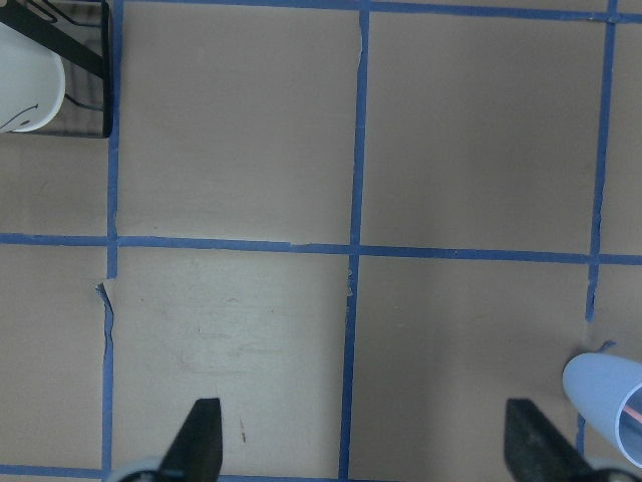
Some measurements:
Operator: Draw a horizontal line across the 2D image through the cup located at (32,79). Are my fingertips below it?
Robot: yes
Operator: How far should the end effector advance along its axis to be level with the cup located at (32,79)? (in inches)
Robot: 8.0 inches
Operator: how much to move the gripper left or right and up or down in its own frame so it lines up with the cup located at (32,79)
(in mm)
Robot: left by 232 millimetres, up by 157 millimetres
